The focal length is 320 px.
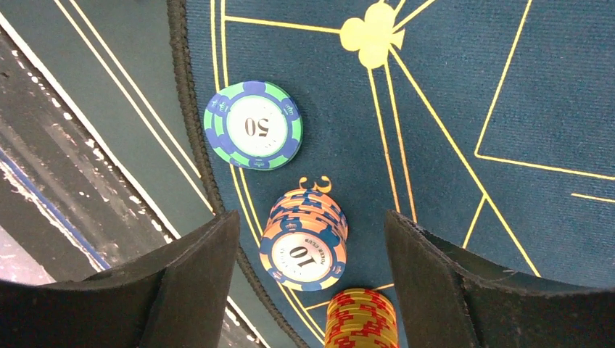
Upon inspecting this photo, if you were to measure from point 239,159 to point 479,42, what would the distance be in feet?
0.365

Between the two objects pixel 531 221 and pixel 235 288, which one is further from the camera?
pixel 235 288

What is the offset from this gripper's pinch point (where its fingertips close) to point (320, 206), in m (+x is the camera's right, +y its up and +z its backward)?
(0.005, 0.012, -0.003)

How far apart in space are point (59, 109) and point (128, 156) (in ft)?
0.146

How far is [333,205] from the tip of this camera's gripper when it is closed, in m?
0.019

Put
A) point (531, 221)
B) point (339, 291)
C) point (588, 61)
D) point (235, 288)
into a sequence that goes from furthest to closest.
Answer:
point (235, 288) > point (339, 291) > point (531, 221) > point (588, 61)

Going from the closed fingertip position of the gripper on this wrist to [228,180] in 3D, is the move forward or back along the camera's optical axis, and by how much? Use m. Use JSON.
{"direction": "forward", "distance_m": 0.021}

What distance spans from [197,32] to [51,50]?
3.37 inches

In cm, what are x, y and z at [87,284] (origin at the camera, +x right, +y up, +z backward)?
(-4.4, -2.1, -6.1)

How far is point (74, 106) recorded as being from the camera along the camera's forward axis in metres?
0.172

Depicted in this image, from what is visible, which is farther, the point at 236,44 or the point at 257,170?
the point at 257,170

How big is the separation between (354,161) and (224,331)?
0.167 m

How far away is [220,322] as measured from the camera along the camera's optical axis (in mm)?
118

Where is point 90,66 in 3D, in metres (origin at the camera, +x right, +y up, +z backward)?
(-0.115, 0.058, -0.160)

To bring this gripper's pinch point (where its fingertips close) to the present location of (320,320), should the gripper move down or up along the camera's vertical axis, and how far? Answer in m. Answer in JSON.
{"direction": "down", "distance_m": 0.064}

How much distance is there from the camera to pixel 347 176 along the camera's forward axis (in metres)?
0.156

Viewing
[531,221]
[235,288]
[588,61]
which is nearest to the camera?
[588,61]

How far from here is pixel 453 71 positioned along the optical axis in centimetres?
12.7

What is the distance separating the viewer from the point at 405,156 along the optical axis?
0.146m

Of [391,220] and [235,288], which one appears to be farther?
[235,288]

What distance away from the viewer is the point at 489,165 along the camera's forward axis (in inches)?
5.52

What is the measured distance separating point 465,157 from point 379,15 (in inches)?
2.81

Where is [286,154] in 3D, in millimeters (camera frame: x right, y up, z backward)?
(-12, 11, -142)

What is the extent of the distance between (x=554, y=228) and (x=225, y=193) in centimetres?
16.5

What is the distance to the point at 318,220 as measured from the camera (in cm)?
13.8

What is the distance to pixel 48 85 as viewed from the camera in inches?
6.66

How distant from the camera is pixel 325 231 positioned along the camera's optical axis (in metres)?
0.136
